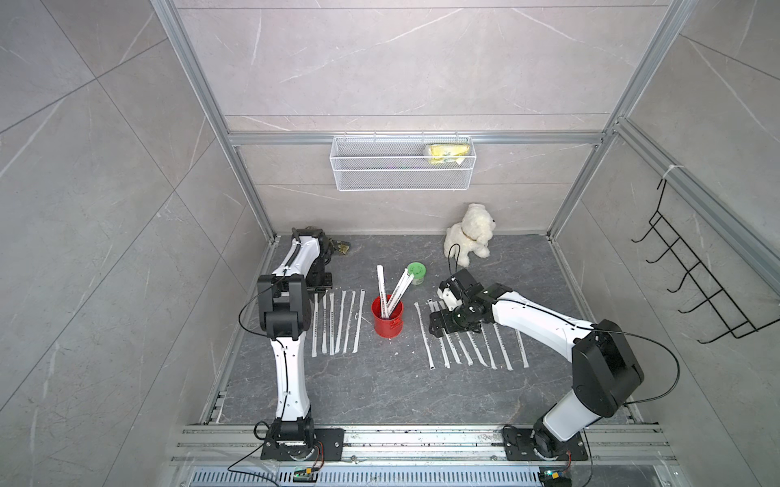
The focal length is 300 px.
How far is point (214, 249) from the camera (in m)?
0.910
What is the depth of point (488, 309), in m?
0.626
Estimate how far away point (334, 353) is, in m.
0.907
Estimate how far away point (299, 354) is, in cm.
64.1
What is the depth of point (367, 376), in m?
0.865
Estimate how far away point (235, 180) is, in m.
1.030
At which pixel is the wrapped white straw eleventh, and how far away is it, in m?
(339, 326), 0.962 m
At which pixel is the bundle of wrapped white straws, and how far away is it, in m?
(386, 306), 0.911 m
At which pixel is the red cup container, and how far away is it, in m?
(388, 328), 0.885 m
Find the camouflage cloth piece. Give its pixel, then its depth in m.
(343, 247), 1.165 m
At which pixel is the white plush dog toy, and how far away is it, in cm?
(472, 234), 101.7 cm
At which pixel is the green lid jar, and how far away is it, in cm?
(418, 269), 105.3 cm
